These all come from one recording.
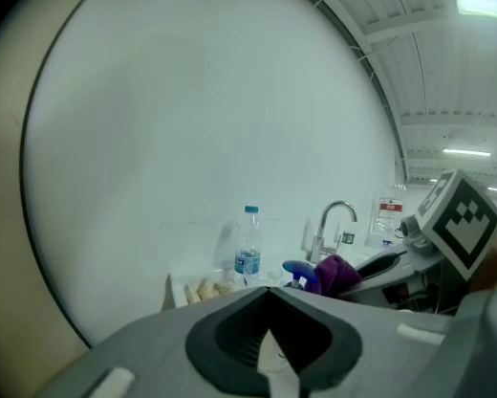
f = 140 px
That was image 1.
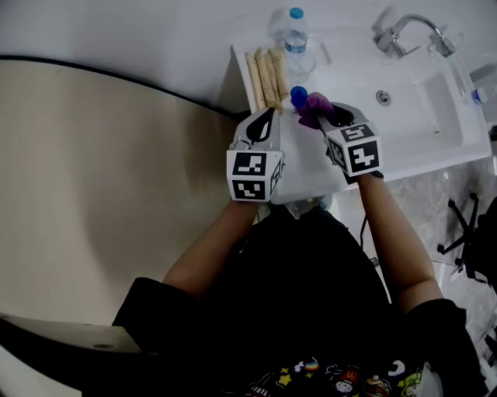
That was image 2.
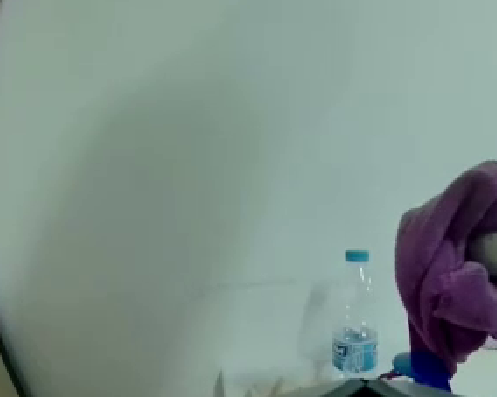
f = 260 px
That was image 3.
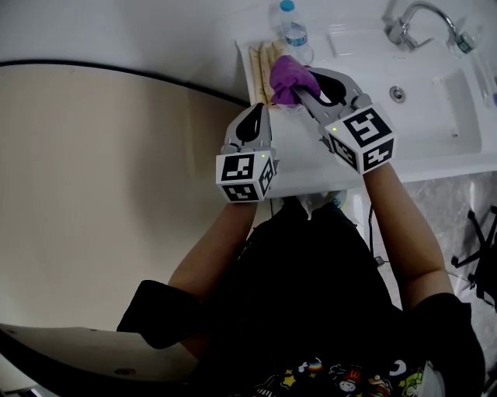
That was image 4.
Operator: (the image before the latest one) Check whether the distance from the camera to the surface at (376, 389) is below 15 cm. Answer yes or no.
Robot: Yes
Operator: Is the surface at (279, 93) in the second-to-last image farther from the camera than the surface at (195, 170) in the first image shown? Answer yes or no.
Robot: Yes
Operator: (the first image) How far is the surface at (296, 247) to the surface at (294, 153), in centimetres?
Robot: 36
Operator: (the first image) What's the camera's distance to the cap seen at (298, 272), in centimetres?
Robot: 14
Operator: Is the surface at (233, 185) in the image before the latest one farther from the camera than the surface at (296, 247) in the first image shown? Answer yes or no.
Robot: No
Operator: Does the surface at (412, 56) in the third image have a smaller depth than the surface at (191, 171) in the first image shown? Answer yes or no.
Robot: No
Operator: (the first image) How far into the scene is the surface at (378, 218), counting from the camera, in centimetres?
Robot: 99
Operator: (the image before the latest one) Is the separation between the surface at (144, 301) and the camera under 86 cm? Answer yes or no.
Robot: Yes
